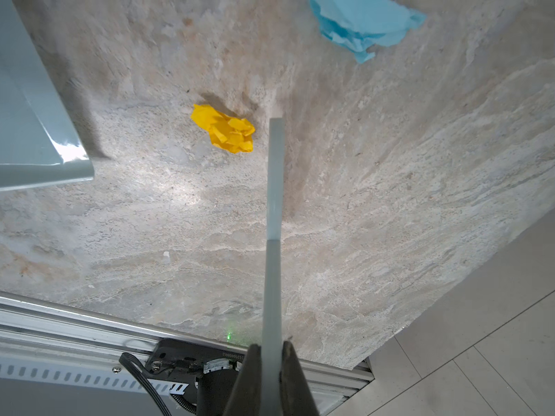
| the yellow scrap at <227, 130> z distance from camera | 0.18 meters |
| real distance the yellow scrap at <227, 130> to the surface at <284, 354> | 0.14 meters |
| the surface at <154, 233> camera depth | 0.21 meters |
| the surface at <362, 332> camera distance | 0.36 meters |
